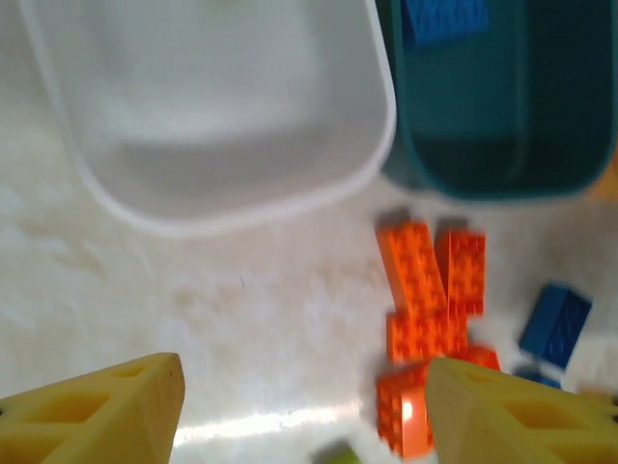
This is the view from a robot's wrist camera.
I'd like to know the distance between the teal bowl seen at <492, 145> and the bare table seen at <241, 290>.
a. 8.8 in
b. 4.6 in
a
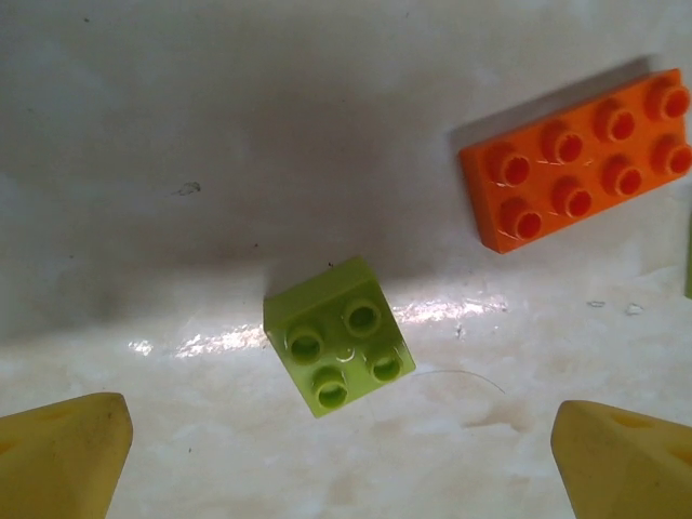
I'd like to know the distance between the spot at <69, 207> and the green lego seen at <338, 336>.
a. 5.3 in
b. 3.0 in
b
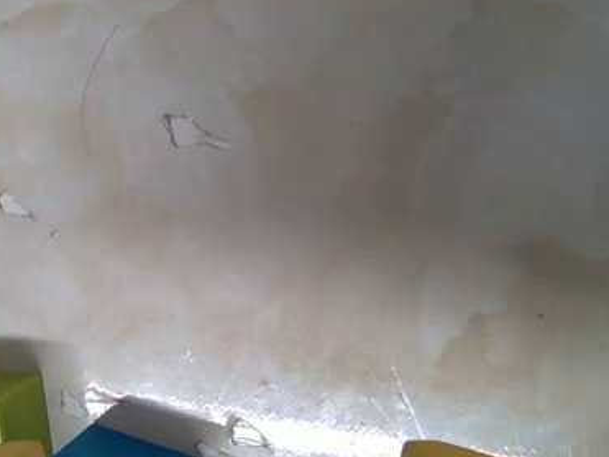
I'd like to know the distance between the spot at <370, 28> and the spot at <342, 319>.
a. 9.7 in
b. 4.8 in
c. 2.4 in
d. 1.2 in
c
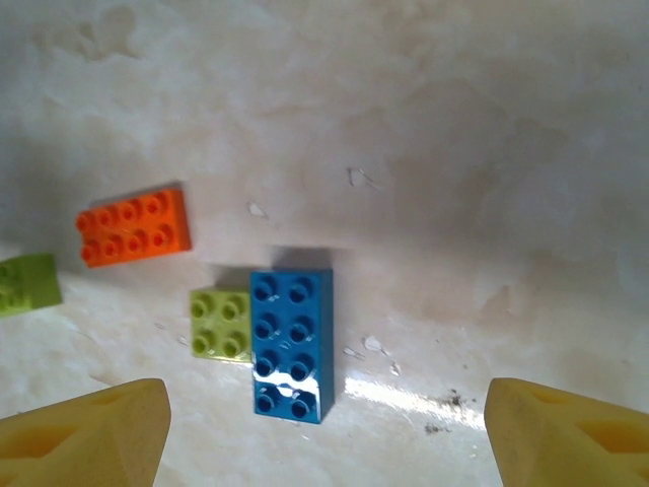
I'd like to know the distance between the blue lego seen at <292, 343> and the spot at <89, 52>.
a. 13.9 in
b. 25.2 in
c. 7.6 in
c
